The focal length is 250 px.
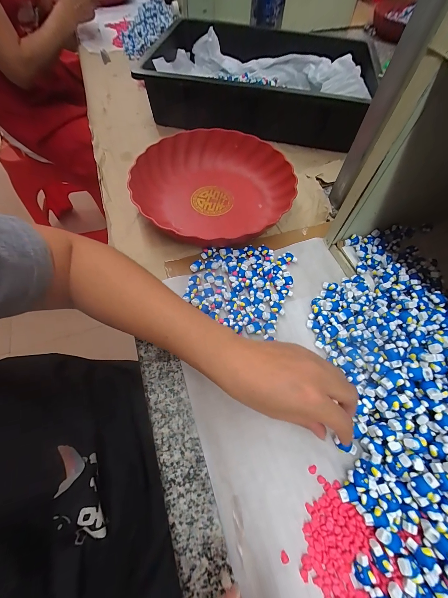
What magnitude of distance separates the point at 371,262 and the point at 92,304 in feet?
1.092

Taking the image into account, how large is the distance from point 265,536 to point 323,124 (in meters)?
0.602

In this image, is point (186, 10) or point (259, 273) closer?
point (259, 273)

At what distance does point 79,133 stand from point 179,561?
1.000m

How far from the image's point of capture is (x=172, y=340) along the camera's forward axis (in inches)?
8.50

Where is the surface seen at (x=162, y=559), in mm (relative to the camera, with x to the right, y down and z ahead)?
(-71, 296, 280)

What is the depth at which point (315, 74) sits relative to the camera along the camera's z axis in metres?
0.516

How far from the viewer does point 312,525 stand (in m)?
0.212

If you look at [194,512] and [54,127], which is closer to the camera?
[194,512]

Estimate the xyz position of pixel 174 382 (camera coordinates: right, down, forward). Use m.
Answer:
(-0.055, 0.094, 0.276)

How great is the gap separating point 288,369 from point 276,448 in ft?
0.342

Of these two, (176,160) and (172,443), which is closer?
(172,443)

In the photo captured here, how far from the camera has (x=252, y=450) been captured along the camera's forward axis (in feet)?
0.784

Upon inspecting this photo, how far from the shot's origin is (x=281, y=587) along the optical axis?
197 millimetres

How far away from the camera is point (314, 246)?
1.202ft

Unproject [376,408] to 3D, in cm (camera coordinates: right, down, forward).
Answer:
(14.8, 10.6, 23.8)

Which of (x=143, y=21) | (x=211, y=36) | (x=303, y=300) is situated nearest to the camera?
(x=303, y=300)

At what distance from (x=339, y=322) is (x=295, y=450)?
143mm

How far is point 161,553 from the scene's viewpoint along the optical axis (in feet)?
0.926

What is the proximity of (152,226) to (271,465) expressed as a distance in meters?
0.341

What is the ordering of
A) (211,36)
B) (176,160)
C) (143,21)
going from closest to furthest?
1. (176,160)
2. (211,36)
3. (143,21)

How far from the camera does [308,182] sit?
416 mm

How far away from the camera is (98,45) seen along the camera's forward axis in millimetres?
685
